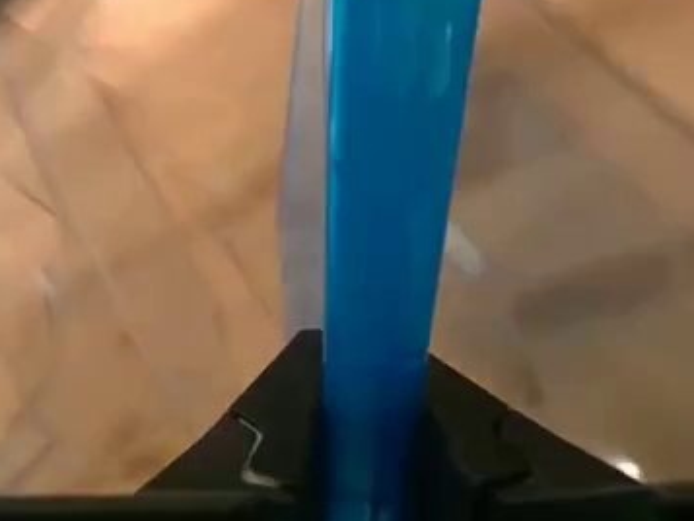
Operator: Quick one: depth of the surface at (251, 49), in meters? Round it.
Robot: 0.33
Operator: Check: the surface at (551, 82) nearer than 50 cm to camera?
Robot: yes
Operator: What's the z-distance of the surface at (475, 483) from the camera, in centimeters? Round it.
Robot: 6
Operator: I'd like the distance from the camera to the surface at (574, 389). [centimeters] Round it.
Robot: 24
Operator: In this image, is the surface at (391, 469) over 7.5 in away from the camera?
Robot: no
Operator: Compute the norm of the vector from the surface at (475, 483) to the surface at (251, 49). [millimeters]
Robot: 302
